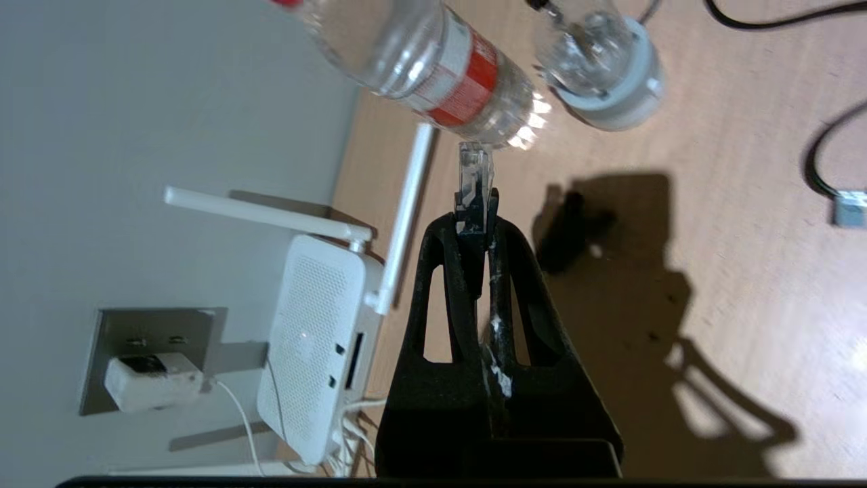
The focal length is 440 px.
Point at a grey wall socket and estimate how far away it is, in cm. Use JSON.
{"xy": [156, 325], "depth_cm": 38.3}
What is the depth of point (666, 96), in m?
0.283
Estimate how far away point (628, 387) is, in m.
0.281
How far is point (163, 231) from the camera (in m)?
0.380
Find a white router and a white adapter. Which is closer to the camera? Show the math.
White router: at (311, 339), depth ~ 43.8 cm
White adapter: at (152, 383), depth ~ 34.7 cm
Comparison: 34.7 < 43.8
Answer: white adapter
